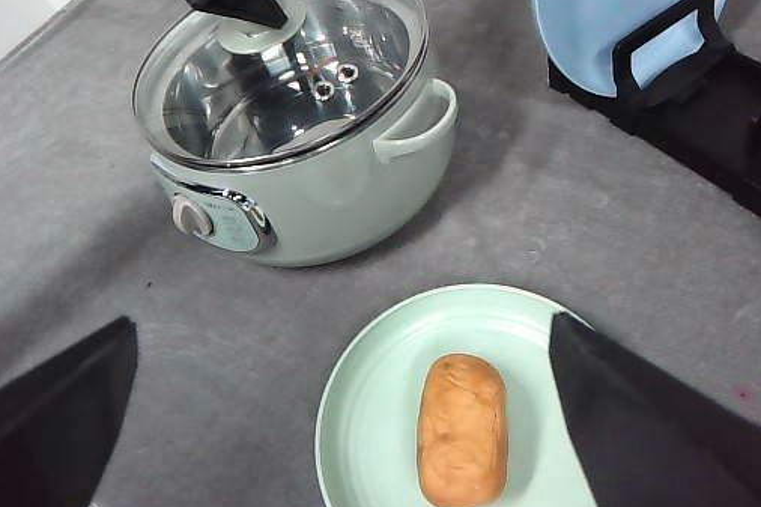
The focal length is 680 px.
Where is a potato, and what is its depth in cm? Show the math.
Pixel: (462, 429)
Edges: (417, 431), (507, 431)
Apparent size = 507 - 417 = 90 px
True size ~ 5.1 cm
Distance = focal length * true size / apparent size = 680 * 5.1 / 90 = 38.5 cm
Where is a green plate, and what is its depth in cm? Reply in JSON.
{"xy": [361, 418], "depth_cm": 45.3}
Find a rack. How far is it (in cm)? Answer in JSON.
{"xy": [722, 116], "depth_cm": 54.3}
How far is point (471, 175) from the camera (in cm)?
58.2
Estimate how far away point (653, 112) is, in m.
0.56
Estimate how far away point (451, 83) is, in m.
0.67
